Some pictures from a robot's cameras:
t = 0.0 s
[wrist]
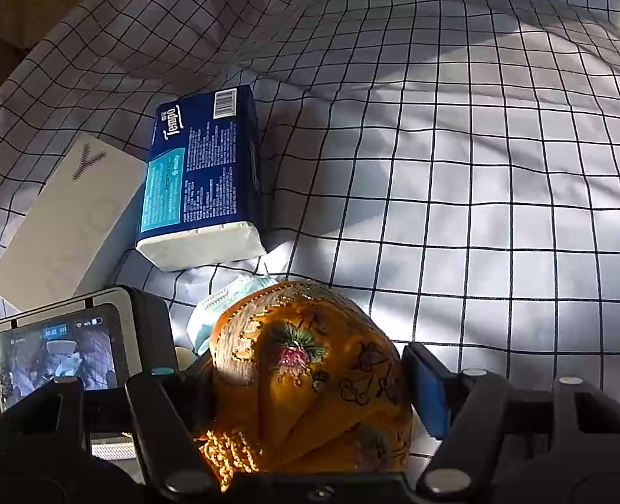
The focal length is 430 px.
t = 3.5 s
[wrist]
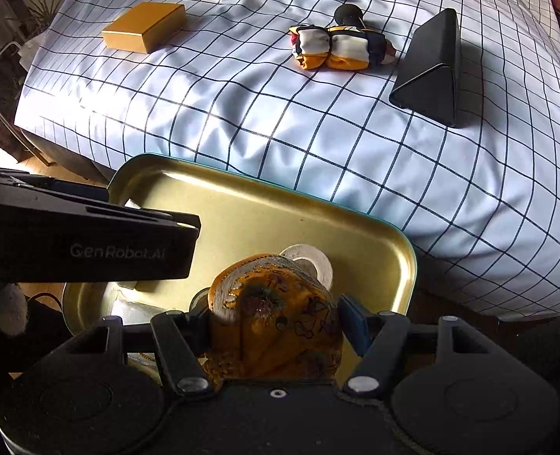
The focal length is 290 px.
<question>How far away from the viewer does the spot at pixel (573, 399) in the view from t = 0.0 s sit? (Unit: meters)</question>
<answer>Approx. 0.073 metres</answer>
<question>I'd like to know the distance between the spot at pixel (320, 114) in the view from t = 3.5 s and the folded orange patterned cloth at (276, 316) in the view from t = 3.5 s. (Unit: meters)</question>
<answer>Approx. 0.189 metres</answer>
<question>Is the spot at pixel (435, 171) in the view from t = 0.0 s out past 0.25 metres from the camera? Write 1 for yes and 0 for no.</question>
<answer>1</answer>
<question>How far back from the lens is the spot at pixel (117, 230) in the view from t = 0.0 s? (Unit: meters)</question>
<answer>Approx. 0.369 metres</answer>
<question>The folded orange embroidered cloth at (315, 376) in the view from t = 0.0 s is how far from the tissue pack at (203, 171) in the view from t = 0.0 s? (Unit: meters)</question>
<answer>Approx. 0.272 metres</answer>
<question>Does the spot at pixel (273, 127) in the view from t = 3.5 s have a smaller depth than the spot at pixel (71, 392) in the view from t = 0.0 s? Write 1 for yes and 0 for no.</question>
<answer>0</answer>
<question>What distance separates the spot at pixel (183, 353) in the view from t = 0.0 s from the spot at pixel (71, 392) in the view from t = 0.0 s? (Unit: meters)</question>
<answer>Approx. 0.251 metres</answer>
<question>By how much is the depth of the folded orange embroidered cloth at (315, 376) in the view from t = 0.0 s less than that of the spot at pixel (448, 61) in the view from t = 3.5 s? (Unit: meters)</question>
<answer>0.066 metres</answer>
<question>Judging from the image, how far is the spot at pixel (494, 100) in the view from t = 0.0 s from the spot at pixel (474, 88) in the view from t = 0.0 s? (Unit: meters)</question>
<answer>Approx. 0.030 metres</answer>
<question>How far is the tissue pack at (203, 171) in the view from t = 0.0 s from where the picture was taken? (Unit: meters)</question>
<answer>Approx. 0.346 metres</answer>
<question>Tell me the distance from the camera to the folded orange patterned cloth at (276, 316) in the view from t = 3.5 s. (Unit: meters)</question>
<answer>Approx. 0.104 metres</answer>
